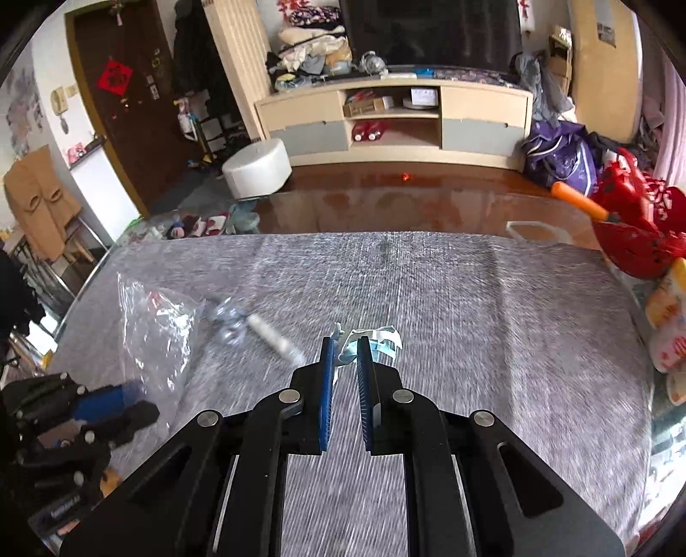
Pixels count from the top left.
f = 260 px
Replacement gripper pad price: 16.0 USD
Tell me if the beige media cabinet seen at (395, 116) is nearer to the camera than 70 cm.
no
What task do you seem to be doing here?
Picking up an item from the table
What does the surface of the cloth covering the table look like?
Mottled grey with a woven texture
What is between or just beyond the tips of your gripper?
A small light-blue and white item
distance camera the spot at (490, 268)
26.8 cm
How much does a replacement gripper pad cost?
A replacement gripper pad costs 16.0 USD.
